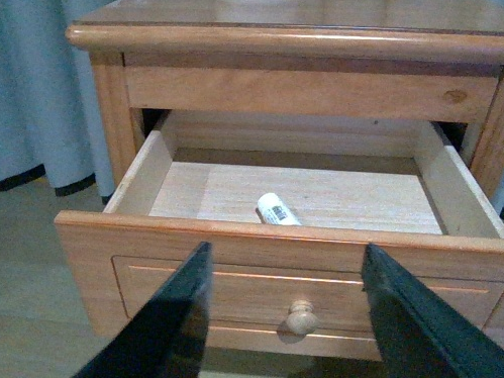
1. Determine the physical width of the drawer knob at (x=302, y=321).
That'd be about 23 millimeters.
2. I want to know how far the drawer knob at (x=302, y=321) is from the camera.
Maybe 310 millimeters.
